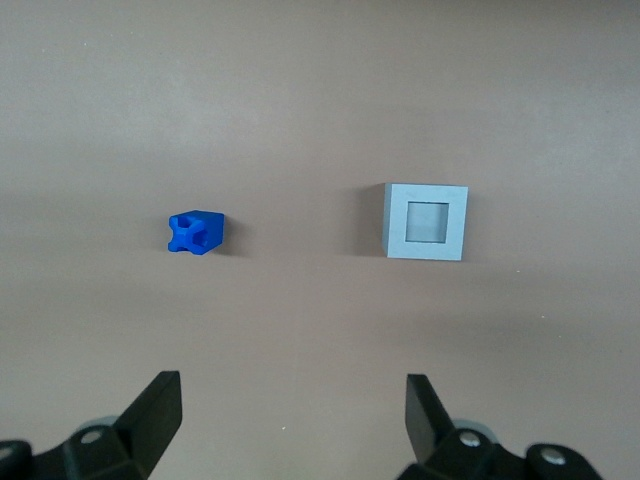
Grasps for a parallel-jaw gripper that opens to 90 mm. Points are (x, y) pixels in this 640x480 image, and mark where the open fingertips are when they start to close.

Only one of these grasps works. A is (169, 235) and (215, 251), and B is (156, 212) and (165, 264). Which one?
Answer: A

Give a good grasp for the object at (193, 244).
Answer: [[184, 258], [207, 209]]

